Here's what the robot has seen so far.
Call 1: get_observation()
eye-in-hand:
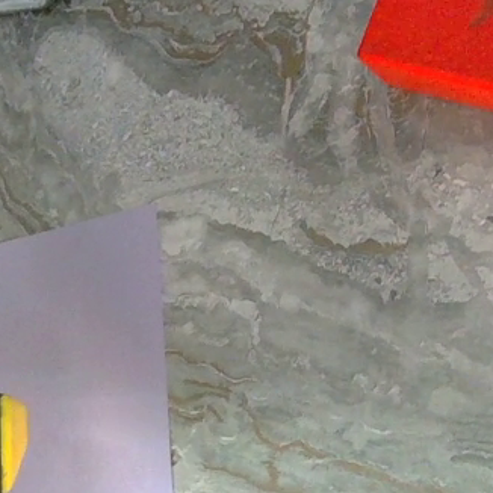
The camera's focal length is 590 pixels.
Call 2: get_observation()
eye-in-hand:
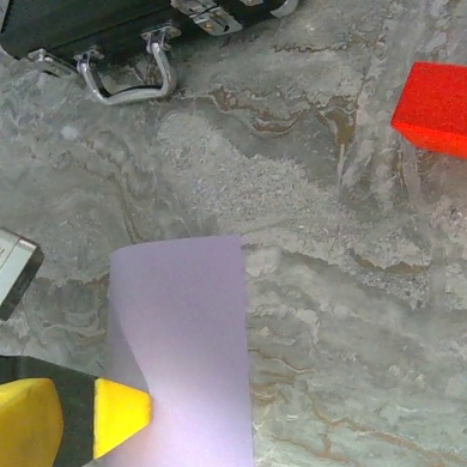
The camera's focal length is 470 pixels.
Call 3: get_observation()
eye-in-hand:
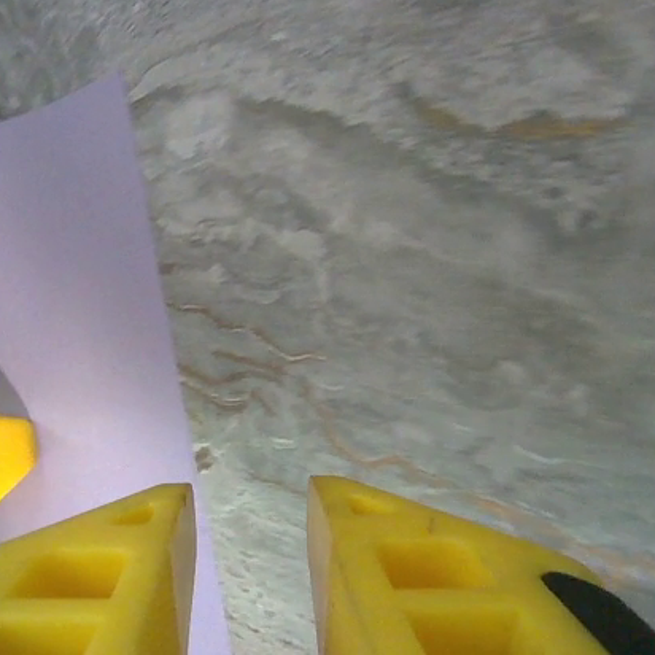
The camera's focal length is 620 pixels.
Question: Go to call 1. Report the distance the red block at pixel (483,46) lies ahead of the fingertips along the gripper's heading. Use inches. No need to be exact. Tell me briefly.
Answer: Something like 4 inches.

